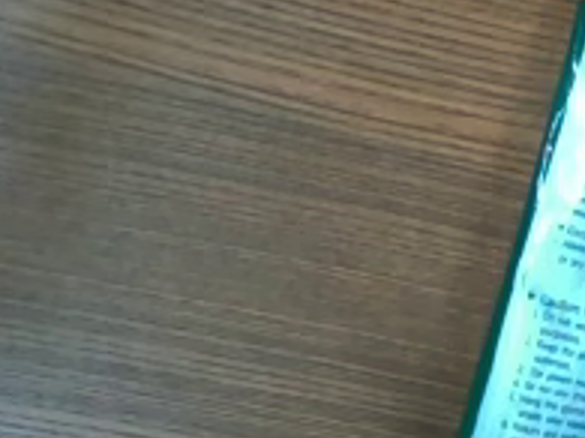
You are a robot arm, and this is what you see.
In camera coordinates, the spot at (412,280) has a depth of 25.0 centimeters.
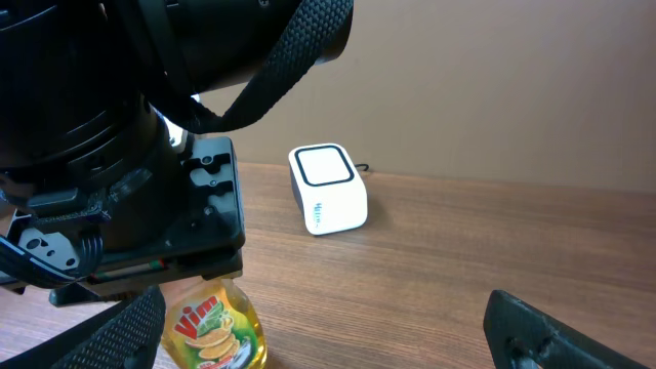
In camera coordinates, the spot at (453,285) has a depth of 36.2 centimeters.
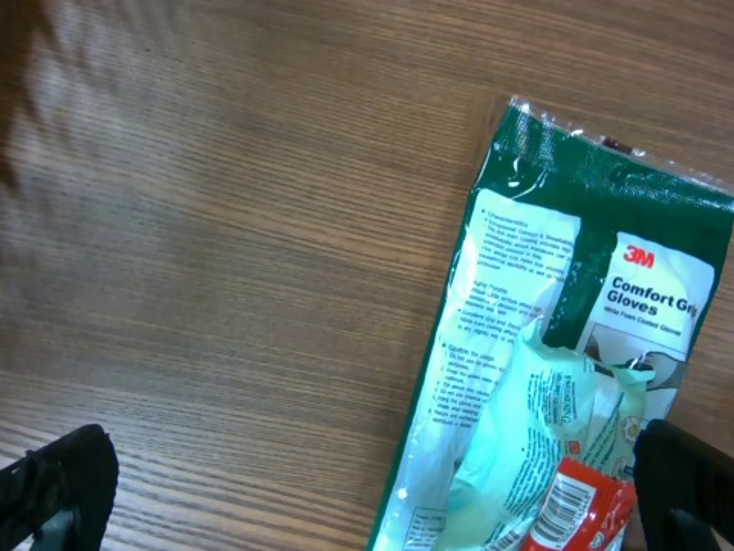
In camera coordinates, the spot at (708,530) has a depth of 7.3 centimeters.
